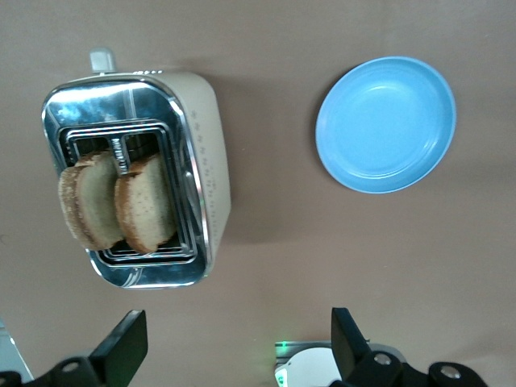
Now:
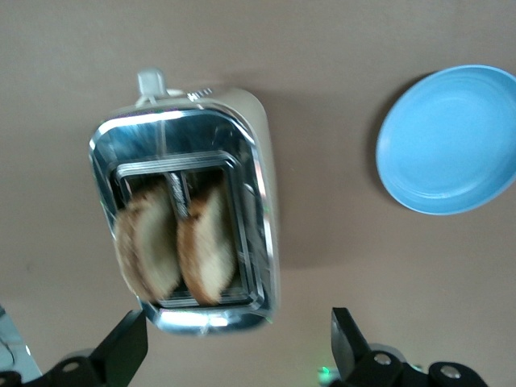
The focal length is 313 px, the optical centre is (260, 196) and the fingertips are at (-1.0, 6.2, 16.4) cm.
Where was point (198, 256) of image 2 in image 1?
[133, 207]
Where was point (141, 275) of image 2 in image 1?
[83, 223]
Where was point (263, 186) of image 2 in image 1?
[192, 151]
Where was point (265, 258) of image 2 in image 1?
[195, 214]
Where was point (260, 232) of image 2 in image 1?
[190, 191]
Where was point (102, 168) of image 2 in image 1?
[52, 130]
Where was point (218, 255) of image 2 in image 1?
[154, 211]
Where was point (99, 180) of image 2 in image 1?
[50, 140]
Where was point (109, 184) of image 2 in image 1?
[59, 145]
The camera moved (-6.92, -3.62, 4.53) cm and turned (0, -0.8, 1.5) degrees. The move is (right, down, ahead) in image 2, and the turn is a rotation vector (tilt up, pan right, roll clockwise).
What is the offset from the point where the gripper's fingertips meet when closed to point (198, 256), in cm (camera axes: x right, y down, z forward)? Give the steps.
Match in image 1: (133, 207)
Lens distortion: small
With the camera's turn undone = (133, 207) rotated by (0, 0.8, -1.5) degrees = (138, 210)
Parallax in x = 138 − 198 = -60 px
Pixels from centre = 138 − 260 = -122 px
Depth = (focal length × move right − pixels from centre × move ahead) ÷ parallax = (313 × (-6.92) − (-122) × 4.53) ÷ (-60) = (-2165.96 − (-552.66)) ÷ (-60) = -1613.3 ÷ (-60) = 26.9 cm
Right of the camera = (x − centre x) × depth ÷ focal length = (198 − 260) × 26.9 ÷ 313 = -5.3 cm
Down from the camera = (y − centre y) × depth ÷ focal length = (256 − 196) × 26.9 ÷ 313 = 5.2 cm
Offset = (right, down, depth) − fingertips = (-5.3, 5.2, 26.9) − (-1.0, 6.2, 16.4) = (-4.3, -1.0, 10.5) cm
Would the fingertips close on that exact spot? no
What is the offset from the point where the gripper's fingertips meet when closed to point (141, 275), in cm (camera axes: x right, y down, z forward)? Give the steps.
Match in image 1: (83, 223)
Lens distortion: small
With the camera's turn undone = (83, 223) rotated by (0, 0.8, -1.5) degrees = (89, 227)
Parallax in x = 89 − 141 = -52 px
Pixels from centre = 89 − 260 = -171 px
Depth = (focal length × move right − pixels from centre × move ahead) ÷ parallax = (313 × (-6.92) − (-171) × 4.53) ÷ (-52) = (-2165.96 − (-774.63)) ÷ (-52) = -1391.33 ÷ (-52) = 26.8 cm
Right of the camera = (x − centre x) × depth ÷ focal length = (141 − 260) × 26.8 ÷ 313 = -10.2 cm
Down from the camera = (y − centre y) × depth ÷ focal length = (275 − 196) × 26.8 ÷ 313 = 6.8 cm
Offset = (right, down, depth) − fingertips = (-10.2, 6.8, 26.8) − (-1.0, 6.2, 16.4) = (-9.2, 0.6, 10.4) cm
Would the fingertips close on that exact spot? no
